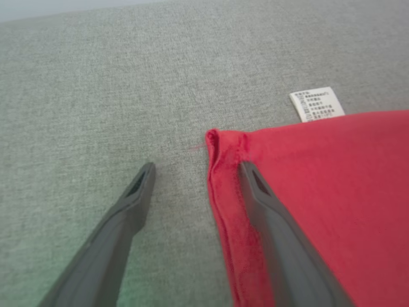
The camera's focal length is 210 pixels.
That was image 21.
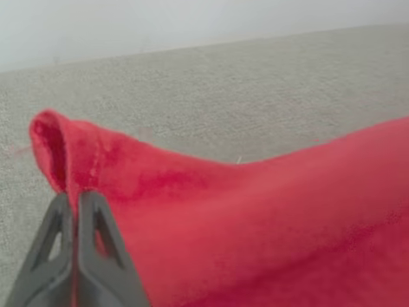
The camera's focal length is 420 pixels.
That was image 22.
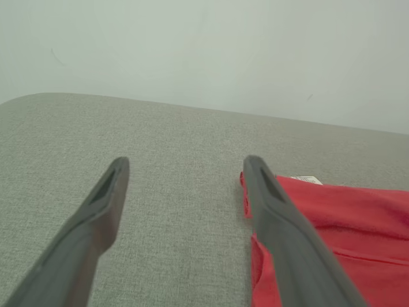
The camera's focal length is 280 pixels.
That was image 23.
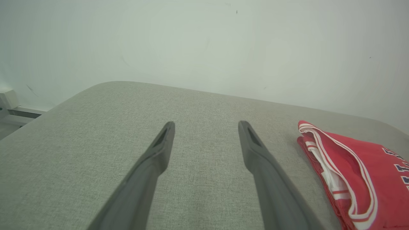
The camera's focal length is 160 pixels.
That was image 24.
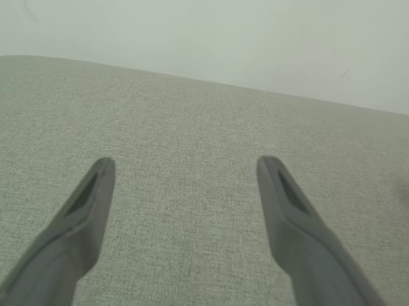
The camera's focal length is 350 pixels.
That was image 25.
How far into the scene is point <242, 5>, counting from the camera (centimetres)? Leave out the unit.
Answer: 59.9
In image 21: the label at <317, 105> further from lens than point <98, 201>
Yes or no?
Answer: Yes.
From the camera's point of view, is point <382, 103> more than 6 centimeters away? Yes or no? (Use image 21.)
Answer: Yes.
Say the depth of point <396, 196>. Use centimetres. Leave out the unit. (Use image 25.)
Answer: 30.1
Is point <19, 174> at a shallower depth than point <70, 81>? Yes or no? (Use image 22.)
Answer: Yes.
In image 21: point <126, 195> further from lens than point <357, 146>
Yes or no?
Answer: No.
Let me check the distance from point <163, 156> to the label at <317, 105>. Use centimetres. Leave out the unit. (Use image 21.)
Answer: 9.1
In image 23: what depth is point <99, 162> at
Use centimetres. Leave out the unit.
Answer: 29.8
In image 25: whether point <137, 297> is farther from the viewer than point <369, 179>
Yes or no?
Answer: No.
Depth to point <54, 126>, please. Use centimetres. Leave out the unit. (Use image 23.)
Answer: 35.9
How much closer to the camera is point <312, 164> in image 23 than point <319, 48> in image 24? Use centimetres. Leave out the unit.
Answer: 22.3
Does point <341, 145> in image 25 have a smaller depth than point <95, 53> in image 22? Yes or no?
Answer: Yes.
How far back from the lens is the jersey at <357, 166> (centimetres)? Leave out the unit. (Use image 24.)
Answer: 22.6
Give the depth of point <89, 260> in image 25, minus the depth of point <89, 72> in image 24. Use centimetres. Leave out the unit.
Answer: -54.2
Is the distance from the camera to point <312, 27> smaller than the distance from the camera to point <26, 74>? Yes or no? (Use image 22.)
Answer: No.
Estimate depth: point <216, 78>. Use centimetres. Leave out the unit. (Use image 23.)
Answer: 63.6
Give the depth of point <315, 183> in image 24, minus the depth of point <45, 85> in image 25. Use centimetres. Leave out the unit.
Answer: -15.9
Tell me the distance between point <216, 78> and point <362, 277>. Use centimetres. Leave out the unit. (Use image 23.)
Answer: 50.3
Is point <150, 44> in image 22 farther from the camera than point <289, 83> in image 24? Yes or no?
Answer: No.
